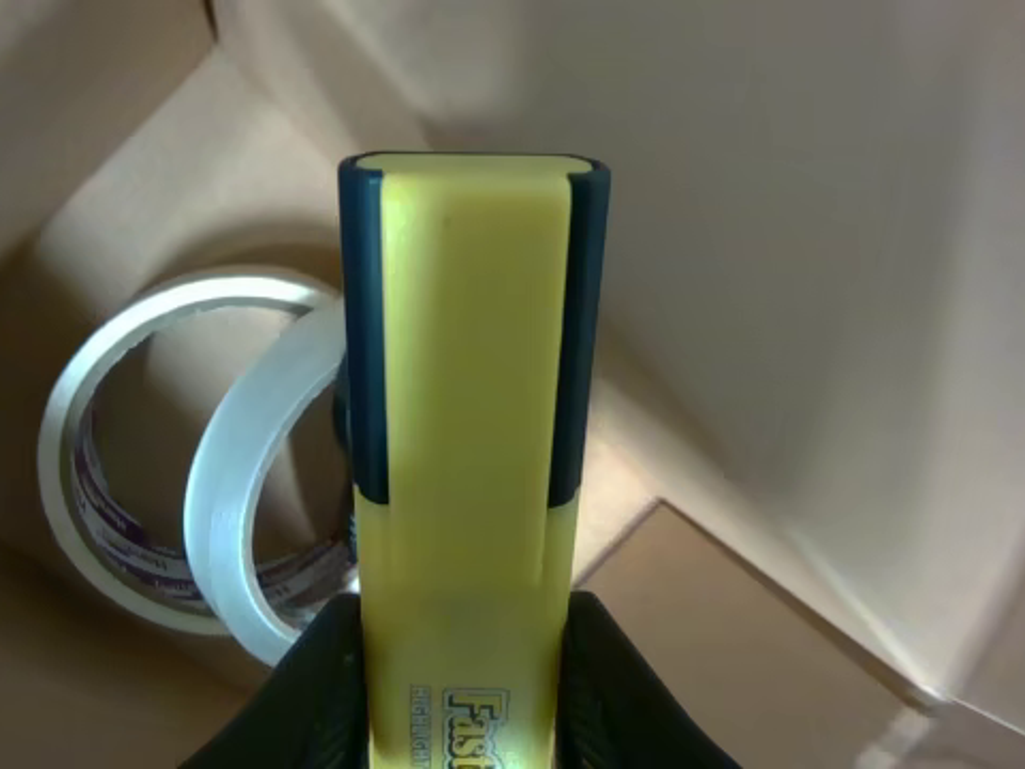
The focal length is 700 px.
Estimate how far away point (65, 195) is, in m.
0.152
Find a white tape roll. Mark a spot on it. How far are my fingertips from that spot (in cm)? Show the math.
Where the fingertips would meet: at (449, 630), depth ~ 9.5 cm
White tape roll: at (267, 398), depth ~ 14.2 cm
Forward = object depth - fingertip depth = 14.2 - 9.5 = 4.7 cm
Right of the fingertips ~ -3.8 cm
Down from the fingertips ~ -3.1 cm
Straight-line distance = sqrt(forward**2 + right**2 + down**2) = sqrt(4.7**2 + (-3.8)**2 + (-3.1)**2) = 6.8 cm
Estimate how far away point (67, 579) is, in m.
0.182
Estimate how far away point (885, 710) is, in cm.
14.1
